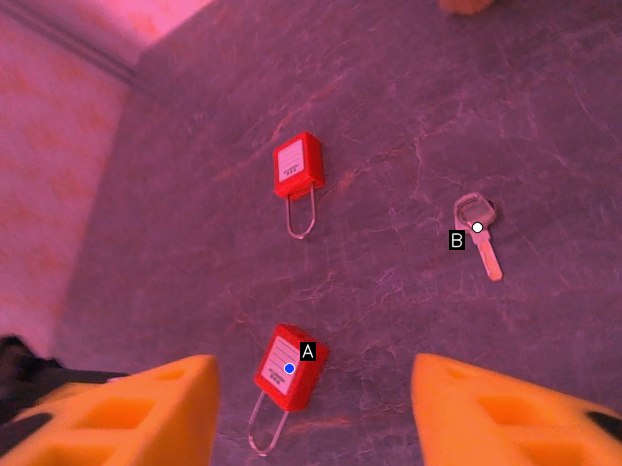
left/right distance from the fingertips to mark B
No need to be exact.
9 centimetres right
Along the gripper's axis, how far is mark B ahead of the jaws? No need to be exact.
13 centimetres
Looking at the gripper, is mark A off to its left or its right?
left
